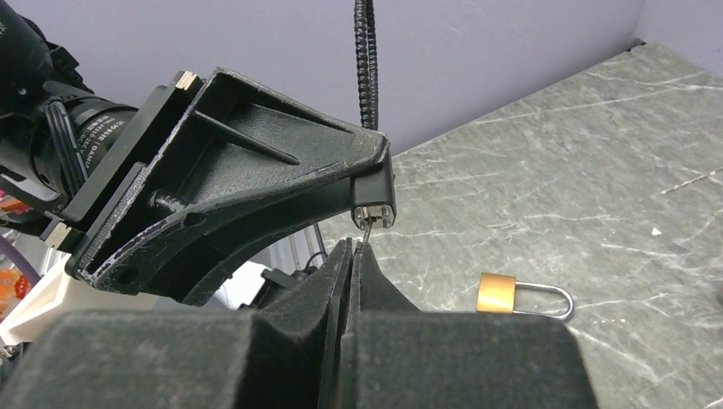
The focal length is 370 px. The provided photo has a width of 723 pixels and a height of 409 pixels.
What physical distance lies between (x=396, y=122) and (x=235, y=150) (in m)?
0.548

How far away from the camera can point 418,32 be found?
1.875 ft

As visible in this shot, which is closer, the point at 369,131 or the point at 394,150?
the point at 369,131

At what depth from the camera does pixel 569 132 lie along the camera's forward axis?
618 millimetres

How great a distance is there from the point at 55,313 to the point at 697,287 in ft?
1.954

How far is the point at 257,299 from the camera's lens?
0.419 m

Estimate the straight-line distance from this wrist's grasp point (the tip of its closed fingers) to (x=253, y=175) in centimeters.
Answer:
5.2

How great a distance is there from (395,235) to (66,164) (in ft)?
1.550

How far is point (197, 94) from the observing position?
165 mm

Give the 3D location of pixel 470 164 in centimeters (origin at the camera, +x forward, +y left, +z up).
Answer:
(64.0, -17.6, 6.7)

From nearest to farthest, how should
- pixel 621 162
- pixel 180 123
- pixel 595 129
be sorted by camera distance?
pixel 180 123 → pixel 621 162 → pixel 595 129

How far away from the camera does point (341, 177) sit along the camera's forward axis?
0.151 m

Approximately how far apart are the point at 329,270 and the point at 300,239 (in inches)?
21.62

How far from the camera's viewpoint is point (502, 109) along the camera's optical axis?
2.272 ft

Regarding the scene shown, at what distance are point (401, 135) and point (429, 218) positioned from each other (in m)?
0.193

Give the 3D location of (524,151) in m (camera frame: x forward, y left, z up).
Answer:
(0.621, -0.264, 0.087)

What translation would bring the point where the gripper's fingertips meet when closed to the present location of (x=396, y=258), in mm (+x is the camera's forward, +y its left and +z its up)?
(425, -49, -68)

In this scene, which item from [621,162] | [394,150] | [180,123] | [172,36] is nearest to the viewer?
[180,123]

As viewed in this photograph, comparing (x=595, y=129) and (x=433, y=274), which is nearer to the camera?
(x=433, y=274)

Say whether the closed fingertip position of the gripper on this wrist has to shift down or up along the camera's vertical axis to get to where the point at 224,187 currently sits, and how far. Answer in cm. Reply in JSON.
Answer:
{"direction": "up", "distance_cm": 2.5}

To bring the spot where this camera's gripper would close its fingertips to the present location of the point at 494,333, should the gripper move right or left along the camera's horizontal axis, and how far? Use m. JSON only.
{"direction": "right", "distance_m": 0.017}

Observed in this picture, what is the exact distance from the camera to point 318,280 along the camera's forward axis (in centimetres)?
9.9

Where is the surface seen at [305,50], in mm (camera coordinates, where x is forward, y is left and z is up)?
(538, 91, 222)

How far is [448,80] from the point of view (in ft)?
2.140

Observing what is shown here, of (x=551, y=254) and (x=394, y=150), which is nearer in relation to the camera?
(x=551, y=254)

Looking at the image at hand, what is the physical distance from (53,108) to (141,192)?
7.9 centimetres

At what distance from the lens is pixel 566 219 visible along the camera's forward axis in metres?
0.531
